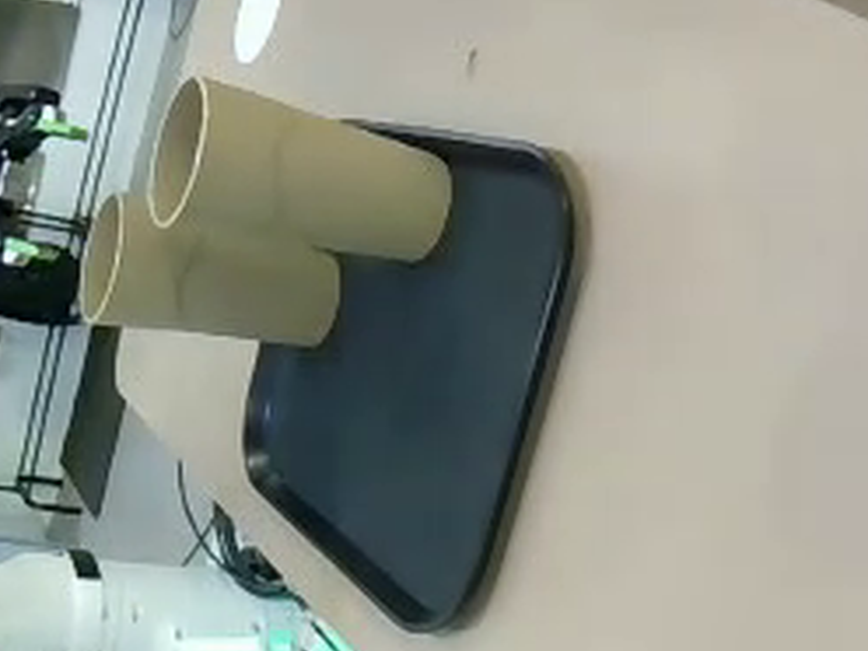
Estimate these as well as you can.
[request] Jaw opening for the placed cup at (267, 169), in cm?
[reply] 7cm
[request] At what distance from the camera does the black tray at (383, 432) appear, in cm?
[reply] 75cm
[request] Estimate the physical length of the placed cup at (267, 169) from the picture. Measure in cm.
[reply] 17cm
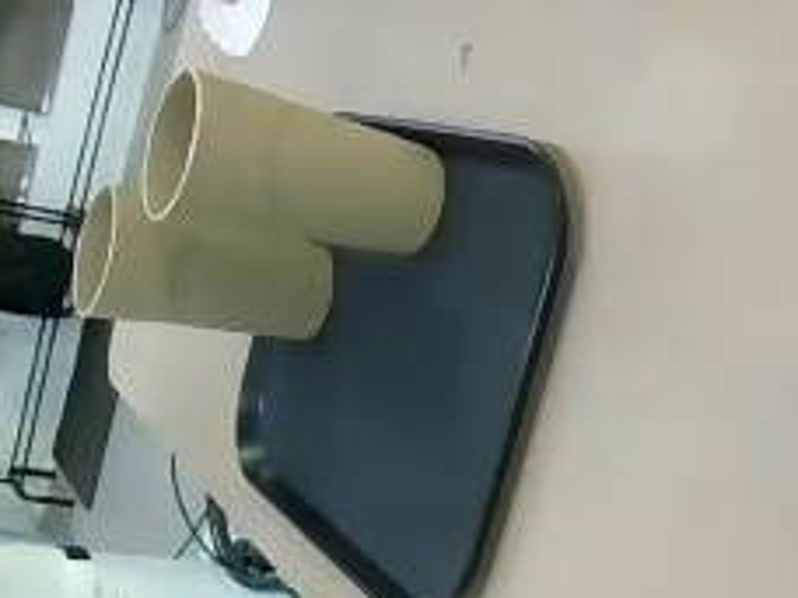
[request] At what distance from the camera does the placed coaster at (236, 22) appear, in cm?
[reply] 110cm
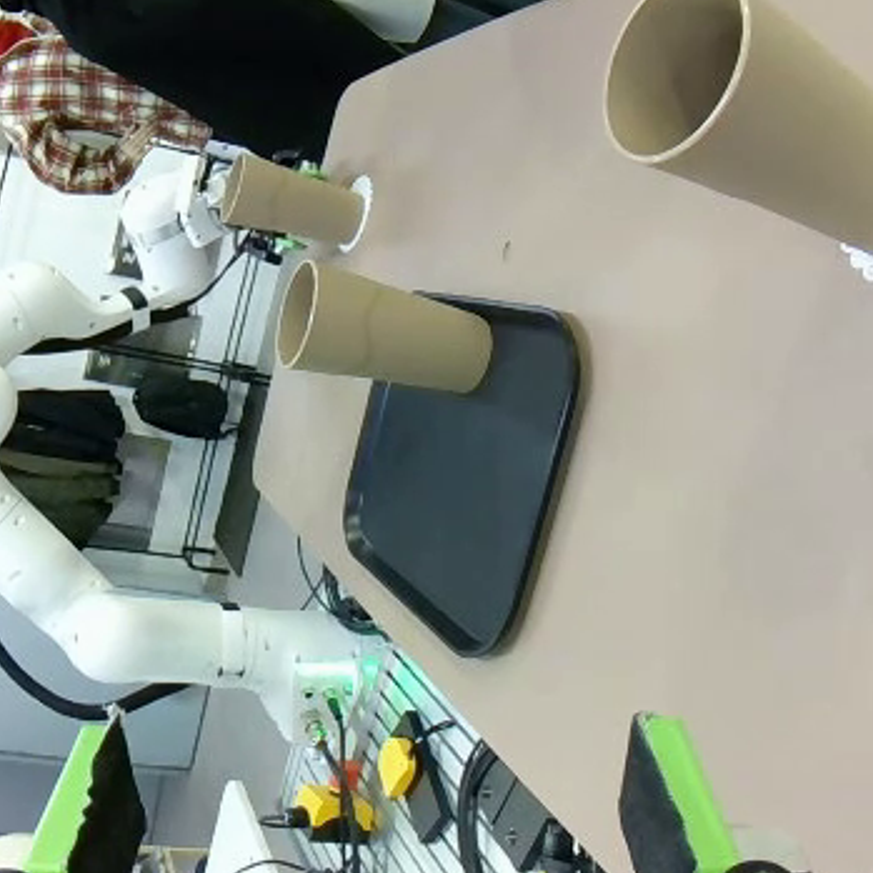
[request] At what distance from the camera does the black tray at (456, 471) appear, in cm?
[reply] 74cm
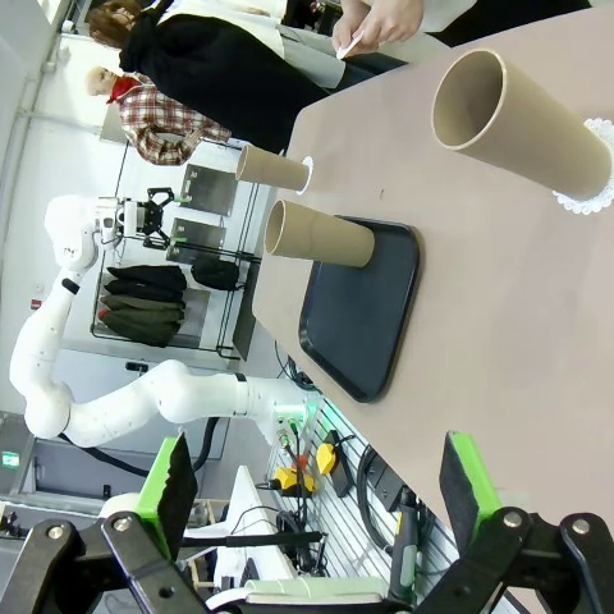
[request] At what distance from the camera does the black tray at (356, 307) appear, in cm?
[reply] 74cm
